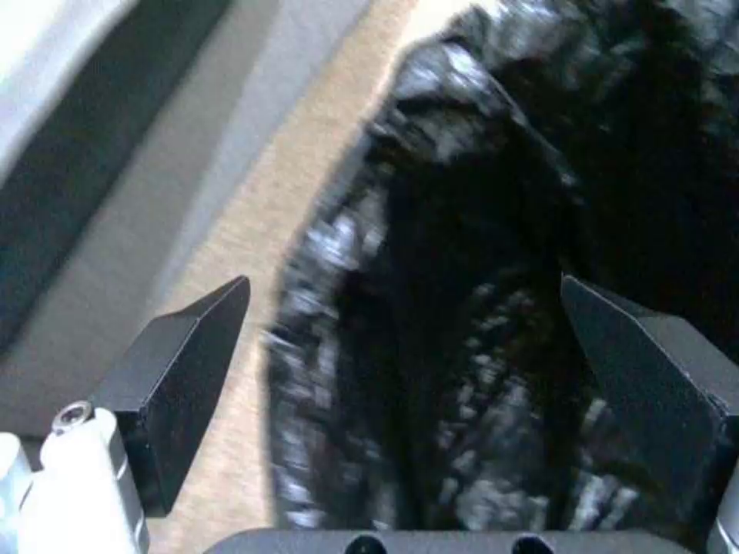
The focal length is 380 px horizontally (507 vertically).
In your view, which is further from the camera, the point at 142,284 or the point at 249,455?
the point at 142,284

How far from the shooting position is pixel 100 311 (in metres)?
0.426

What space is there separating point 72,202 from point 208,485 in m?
0.226

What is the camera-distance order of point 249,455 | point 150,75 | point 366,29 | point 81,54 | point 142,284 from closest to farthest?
point 81,54
point 150,75
point 249,455
point 142,284
point 366,29

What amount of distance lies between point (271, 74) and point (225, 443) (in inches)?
13.65

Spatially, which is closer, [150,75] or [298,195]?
[150,75]

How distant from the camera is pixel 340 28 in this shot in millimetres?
569

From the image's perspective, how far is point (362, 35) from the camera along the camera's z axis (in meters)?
0.573

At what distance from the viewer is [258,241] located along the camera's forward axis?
468 mm

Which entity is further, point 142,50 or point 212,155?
point 212,155

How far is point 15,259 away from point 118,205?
0.164 metres

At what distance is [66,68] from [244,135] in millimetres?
261

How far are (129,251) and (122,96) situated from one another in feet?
0.640

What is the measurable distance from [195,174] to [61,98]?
21.5 centimetres

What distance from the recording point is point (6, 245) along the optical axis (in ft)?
0.784

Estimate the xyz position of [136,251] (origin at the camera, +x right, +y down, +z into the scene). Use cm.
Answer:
(-27.1, -2.4, 43.1)

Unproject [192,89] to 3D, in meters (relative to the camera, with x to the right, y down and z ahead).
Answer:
(-0.199, -0.158, 0.414)

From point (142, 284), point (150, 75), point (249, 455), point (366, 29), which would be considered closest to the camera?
point (150, 75)

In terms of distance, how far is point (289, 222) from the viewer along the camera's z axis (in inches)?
18.57

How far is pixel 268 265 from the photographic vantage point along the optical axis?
45.2cm

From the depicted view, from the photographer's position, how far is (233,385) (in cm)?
40.8

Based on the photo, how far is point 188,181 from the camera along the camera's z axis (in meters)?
0.449

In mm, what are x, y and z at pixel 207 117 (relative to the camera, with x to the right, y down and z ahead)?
(-194, -144, 441)
